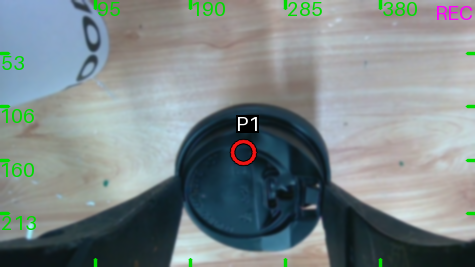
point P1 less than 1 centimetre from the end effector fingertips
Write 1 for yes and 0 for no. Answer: 0
